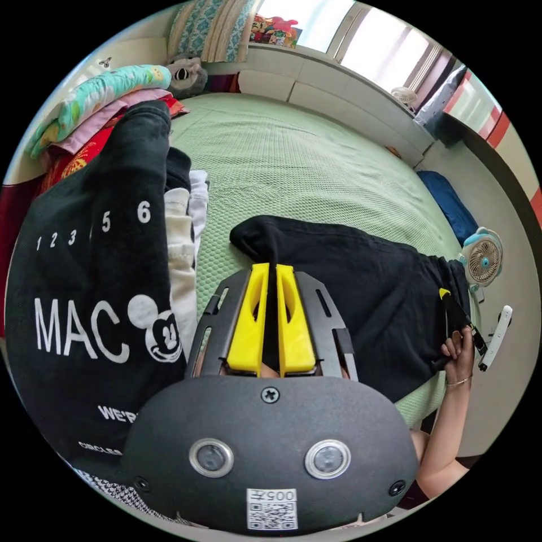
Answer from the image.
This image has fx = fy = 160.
Input: The surface at <161, 355> and the surface at <342, 263>: which of them is farther from the lens?
Output: The surface at <342, 263>.
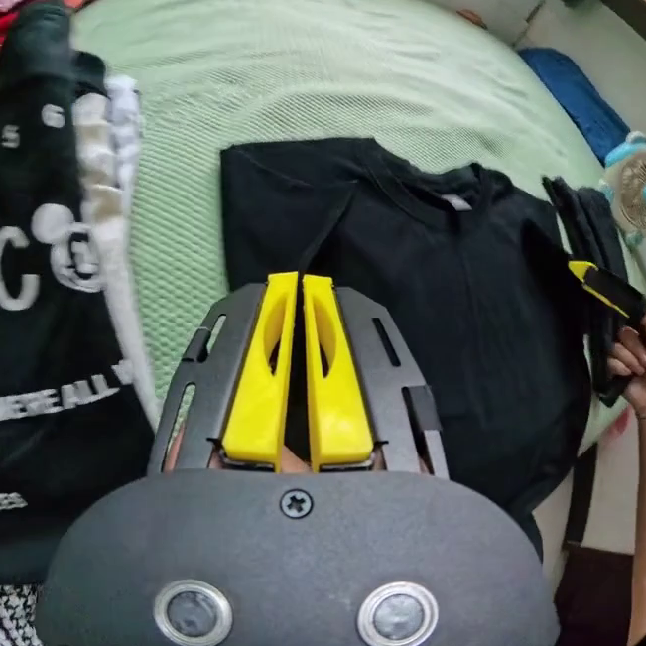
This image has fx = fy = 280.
Input: The surface at <251, 97> and the surface at <509, 269>: which of them is farther from the lens?
Output: The surface at <509, 269>.
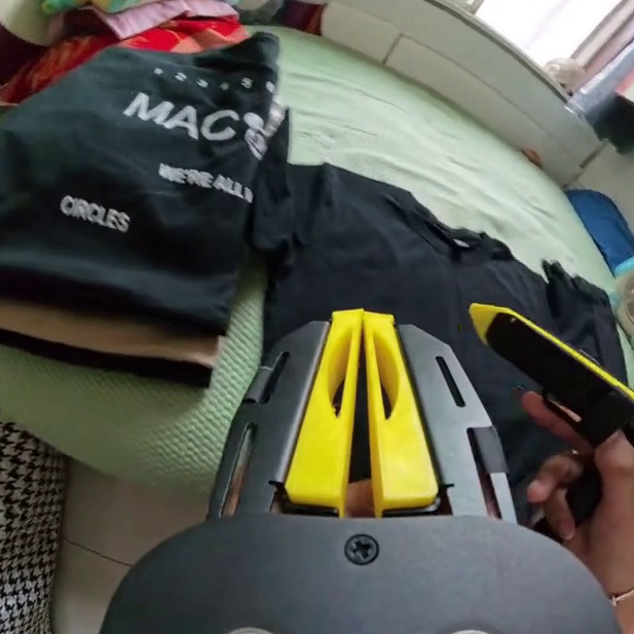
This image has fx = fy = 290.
Input: The surface at <593, 341> and the surface at <193, 334>: which of them is farther from the lens?
Output: The surface at <593, 341>.
